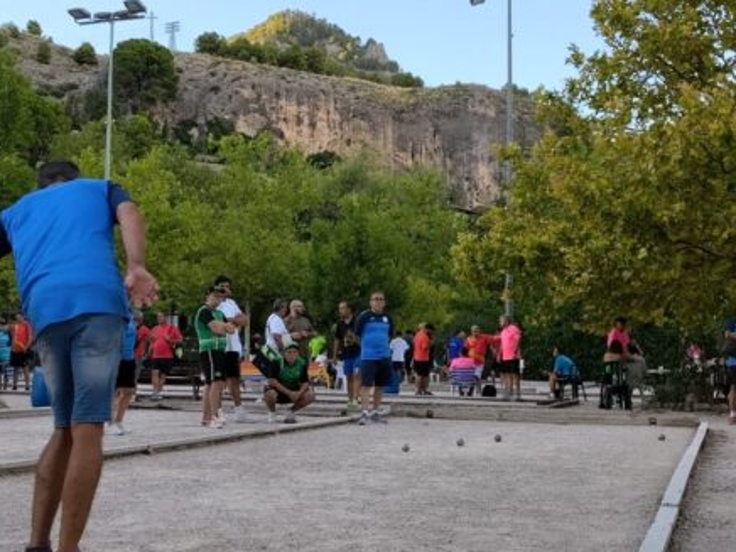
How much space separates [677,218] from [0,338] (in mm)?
14662

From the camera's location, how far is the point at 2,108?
23169mm

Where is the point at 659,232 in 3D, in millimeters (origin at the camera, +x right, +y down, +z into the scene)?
(4164, -629, 16958)

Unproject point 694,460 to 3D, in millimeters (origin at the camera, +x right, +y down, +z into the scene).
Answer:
(2880, 1624, 10481)

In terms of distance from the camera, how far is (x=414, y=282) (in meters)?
48.3

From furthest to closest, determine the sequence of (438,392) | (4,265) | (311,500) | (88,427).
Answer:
(4,265), (438,392), (311,500), (88,427)

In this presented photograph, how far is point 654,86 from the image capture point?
19.8m

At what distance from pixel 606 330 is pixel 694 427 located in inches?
140

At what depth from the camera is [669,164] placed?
15.9m

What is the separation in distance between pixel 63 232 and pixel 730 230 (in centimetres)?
1227

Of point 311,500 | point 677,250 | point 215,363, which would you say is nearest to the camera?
point 311,500

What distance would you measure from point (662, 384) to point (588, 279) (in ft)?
16.2

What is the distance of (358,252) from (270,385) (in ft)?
102

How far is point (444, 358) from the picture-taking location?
40273mm

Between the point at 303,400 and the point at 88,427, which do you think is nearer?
the point at 88,427

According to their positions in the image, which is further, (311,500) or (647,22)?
(647,22)

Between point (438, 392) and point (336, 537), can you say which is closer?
point (336, 537)

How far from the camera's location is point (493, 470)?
996cm

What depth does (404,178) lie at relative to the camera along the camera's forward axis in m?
60.2

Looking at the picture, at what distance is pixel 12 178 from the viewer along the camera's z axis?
76.0ft

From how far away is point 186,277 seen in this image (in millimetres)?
46279

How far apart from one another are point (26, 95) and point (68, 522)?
20402mm

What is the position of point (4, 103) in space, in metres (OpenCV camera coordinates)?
(-7.31, -3.46, 23.20)
